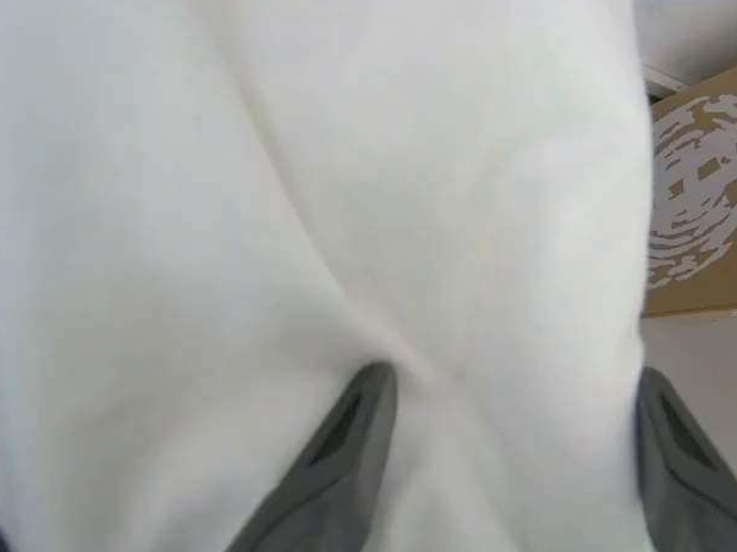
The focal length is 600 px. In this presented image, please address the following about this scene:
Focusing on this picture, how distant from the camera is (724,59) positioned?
0.62 metres

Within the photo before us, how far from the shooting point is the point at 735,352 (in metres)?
0.75

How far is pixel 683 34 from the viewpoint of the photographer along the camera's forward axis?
0.59 meters

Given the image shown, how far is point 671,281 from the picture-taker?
1.983 feet

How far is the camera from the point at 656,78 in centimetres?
64.5

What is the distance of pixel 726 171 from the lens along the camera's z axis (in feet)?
1.82

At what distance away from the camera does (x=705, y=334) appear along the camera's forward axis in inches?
28.53
